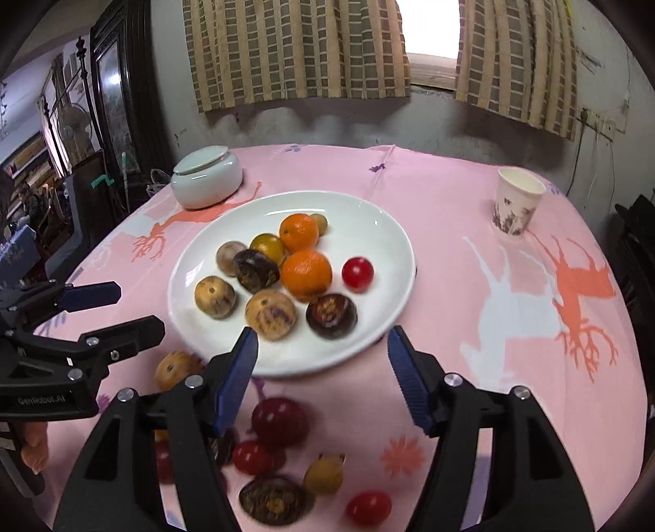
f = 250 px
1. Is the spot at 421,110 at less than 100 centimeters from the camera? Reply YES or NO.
YES
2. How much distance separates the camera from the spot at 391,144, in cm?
87.5 centimeters
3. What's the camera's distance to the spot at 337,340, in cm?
20.0 centimeters
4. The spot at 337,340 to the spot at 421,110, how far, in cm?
89.4 centimeters
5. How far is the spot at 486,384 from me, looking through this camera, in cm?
16.1 centimeters
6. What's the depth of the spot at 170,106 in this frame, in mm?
1004 millimeters
